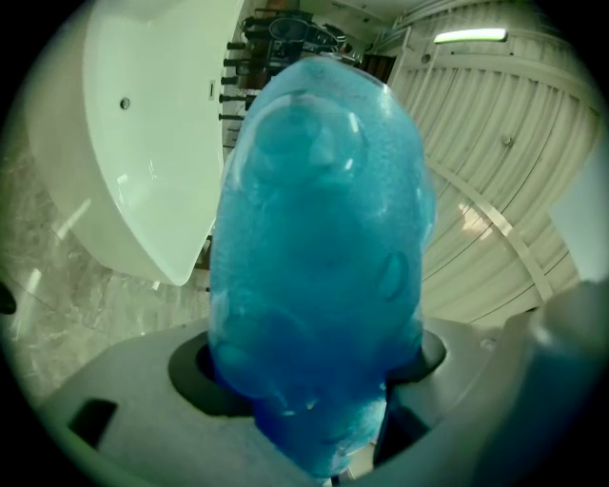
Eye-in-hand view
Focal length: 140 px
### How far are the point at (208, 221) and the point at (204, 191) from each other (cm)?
Somewhere around 21.3cm.

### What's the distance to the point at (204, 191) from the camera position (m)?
About 0.802m from the camera.

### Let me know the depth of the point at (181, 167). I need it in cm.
Its depth is about 56.1cm.

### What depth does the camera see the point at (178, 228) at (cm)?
I'd estimate 62.3cm.

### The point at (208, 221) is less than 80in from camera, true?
Yep

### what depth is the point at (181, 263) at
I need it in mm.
Approximately 659mm.

